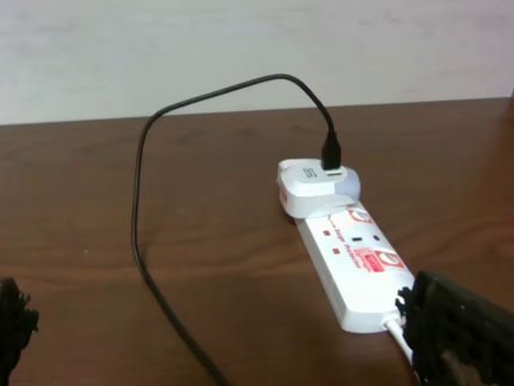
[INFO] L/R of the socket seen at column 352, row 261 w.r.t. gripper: Right
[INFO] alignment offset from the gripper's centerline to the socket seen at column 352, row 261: 11.0 cm right; 11.3 cm down
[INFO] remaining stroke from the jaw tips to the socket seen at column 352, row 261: 16.7 cm
